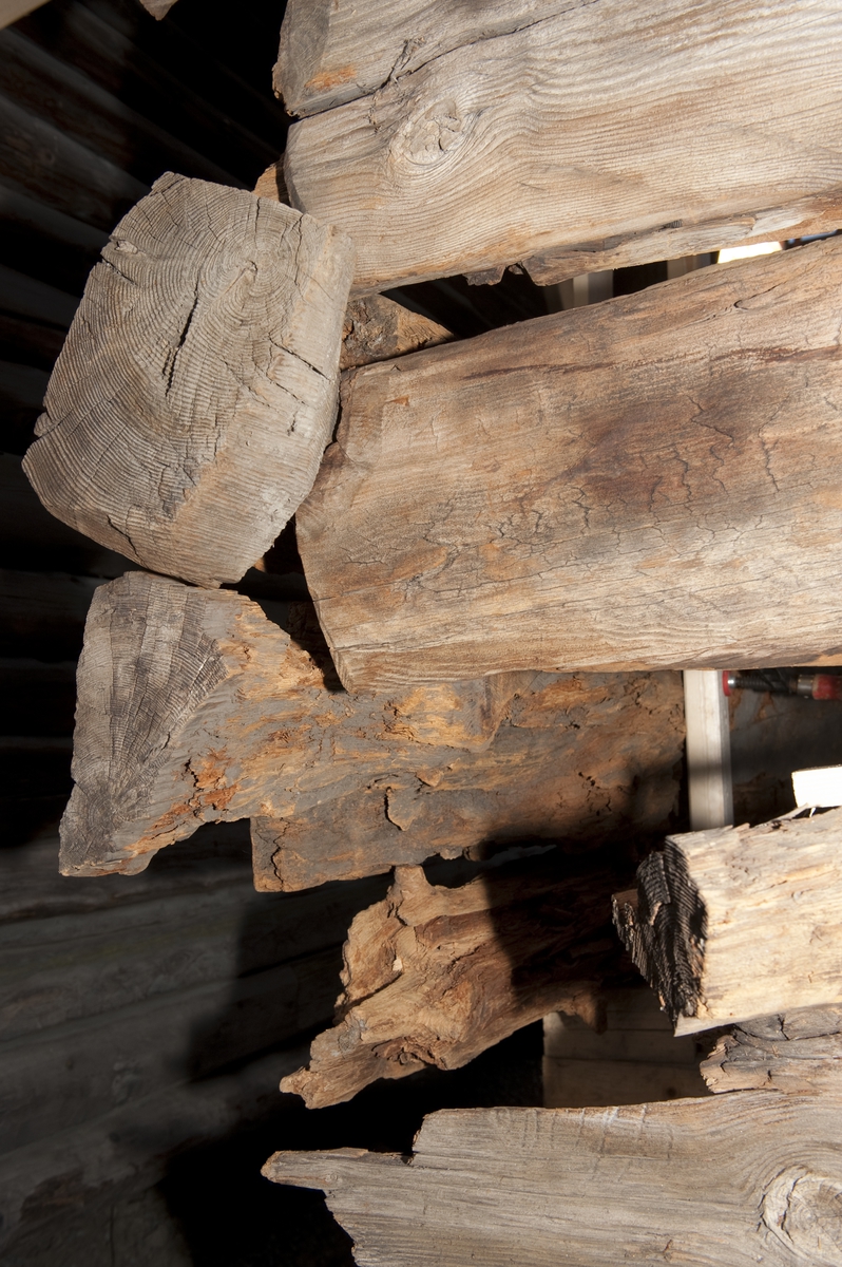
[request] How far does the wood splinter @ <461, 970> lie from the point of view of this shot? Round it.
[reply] 0.89 m.
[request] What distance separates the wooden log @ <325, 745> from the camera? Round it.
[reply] 0.76 m.
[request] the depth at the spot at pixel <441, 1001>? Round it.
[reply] 0.87 m.
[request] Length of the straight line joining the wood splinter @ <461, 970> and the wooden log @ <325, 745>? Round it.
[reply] 0.26 m.
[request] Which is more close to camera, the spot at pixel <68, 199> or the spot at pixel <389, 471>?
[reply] The spot at pixel <389, 471>.
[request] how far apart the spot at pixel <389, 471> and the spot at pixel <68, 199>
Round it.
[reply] 0.76 m.
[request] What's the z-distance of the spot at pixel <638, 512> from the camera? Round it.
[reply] 0.59 m.
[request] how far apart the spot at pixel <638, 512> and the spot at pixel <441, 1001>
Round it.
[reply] 0.46 m.
